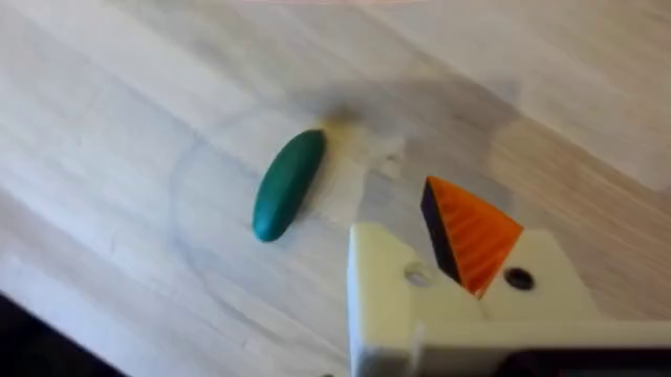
the green vegetable physical width ... 33 mm
the green vegetable actual length ... 91 mm
the green vegetable camera range ... 282 mm
